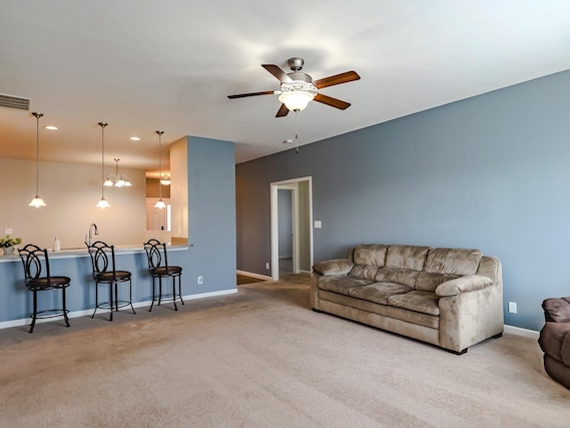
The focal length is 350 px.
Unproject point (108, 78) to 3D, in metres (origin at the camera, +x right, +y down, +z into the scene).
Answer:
(-1.73, -1.33, 3.51)

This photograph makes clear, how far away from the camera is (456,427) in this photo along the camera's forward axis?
6.87 ft

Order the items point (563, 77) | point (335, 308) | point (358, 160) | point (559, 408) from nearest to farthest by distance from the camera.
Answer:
1. point (559, 408)
2. point (563, 77)
3. point (335, 308)
4. point (358, 160)

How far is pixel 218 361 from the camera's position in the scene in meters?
3.18

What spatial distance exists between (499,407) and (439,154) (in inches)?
120

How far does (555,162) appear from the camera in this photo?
3.46 meters

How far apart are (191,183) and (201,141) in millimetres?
750

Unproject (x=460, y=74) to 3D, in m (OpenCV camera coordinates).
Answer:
(1.76, -1.39, 3.47)

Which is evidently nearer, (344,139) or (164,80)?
(164,80)

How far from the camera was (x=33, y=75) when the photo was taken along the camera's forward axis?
345 centimetres

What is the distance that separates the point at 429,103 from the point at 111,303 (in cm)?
487

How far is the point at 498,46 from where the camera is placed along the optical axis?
2.89m

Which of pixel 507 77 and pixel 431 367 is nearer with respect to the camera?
pixel 431 367

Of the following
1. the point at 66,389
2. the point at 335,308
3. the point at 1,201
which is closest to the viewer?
the point at 66,389

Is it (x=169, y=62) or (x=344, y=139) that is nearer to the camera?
(x=169, y=62)

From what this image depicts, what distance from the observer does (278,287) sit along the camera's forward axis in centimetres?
667

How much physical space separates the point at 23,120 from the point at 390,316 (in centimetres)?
546

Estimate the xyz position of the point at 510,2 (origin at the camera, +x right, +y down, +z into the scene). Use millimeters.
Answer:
(1509, -1414, 2311)

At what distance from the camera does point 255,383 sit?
2.73m

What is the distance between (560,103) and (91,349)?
17.3 ft

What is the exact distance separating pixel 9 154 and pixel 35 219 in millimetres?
1451

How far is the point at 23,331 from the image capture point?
4.25m

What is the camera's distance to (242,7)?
2.37m
